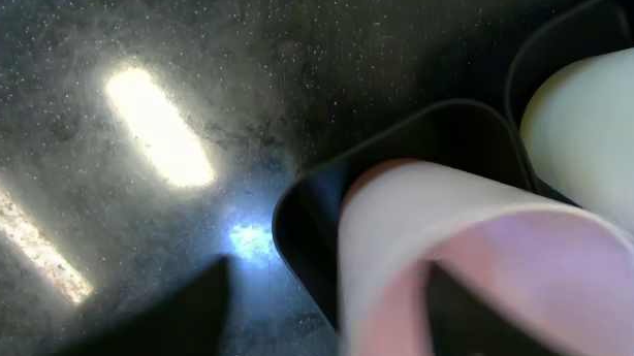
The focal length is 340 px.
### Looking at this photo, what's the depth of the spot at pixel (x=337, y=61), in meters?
0.146

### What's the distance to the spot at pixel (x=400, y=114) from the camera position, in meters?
0.155

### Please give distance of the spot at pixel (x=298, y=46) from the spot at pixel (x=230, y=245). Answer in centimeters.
9.7

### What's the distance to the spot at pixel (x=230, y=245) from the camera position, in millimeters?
162

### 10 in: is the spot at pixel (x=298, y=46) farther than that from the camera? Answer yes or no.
no

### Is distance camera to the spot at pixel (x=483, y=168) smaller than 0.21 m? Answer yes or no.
yes

